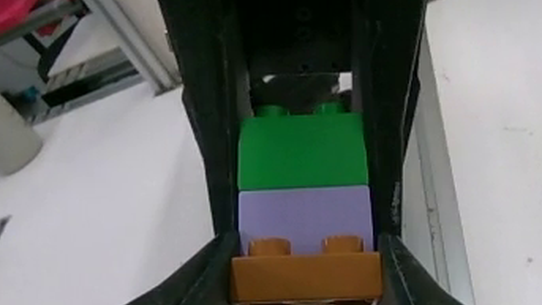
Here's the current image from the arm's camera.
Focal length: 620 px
- The purple lego at pixel [304, 215] is how far from the camera? Tell me briefly.
- Looks like 5.8 inches.
- I need the distance from the fingertips to the green lego at pixel [285, 149]. Tell me briefly.
- 1.0 inches, roughly.
